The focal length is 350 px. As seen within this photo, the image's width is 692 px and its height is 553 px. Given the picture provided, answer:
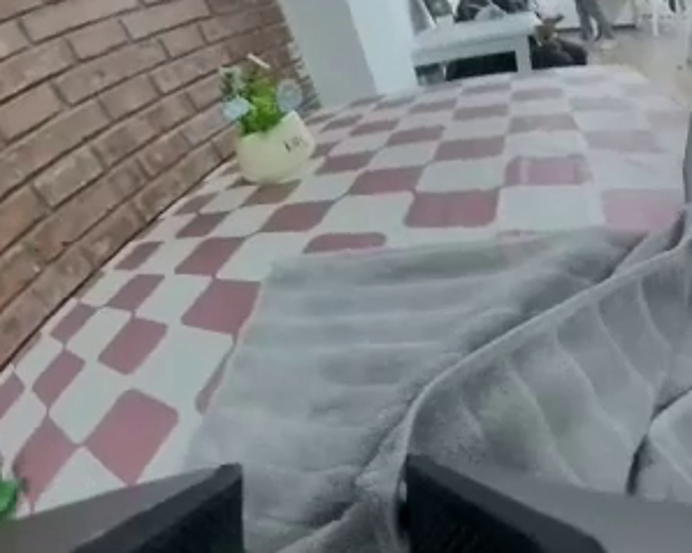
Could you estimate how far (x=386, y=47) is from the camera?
3.381ft

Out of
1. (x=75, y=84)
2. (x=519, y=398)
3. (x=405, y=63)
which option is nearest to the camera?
(x=519, y=398)

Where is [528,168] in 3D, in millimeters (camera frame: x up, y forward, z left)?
(112, 338, -190)

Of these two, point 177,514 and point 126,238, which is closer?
point 177,514

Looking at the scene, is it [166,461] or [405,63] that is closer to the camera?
[166,461]

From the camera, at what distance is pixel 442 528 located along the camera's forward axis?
87mm

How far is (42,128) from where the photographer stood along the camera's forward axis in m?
0.407

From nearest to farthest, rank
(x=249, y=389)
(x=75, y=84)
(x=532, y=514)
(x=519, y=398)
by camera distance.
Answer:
1. (x=532, y=514)
2. (x=519, y=398)
3. (x=249, y=389)
4. (x=75, y=84)

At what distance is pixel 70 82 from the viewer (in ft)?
1.422

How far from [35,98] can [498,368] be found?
0.668 metres

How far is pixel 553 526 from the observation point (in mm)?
59

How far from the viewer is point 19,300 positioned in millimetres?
392

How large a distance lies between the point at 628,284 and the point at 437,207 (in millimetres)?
189

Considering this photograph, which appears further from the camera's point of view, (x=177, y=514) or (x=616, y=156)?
(x=616, y=156)

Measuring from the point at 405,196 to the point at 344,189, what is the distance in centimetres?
8.8

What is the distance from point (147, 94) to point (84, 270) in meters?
0.350

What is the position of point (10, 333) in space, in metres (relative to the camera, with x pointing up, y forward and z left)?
(-0.081, 0.378, 0.484)

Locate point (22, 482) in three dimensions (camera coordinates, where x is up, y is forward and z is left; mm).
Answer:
(-181, 207, 282)

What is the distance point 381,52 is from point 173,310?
104.1 centimetres

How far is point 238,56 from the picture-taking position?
0.752m

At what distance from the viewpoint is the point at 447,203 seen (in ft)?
1.086

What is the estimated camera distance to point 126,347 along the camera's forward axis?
0.314m

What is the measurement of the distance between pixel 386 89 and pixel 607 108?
30.20 inches
